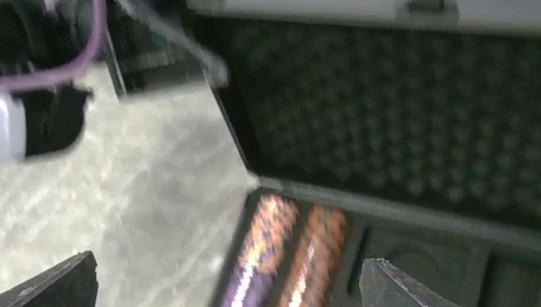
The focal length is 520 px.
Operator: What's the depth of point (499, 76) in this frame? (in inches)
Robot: 12.8 inches
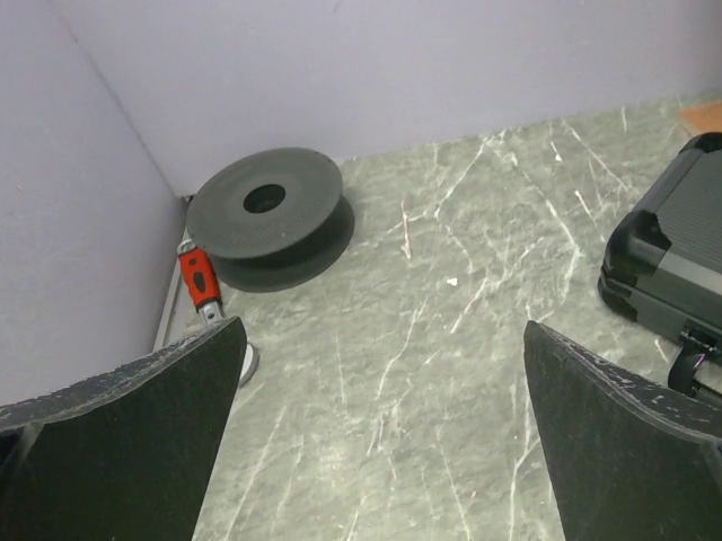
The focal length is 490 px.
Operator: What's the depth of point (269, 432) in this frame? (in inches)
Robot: 19.1 inches
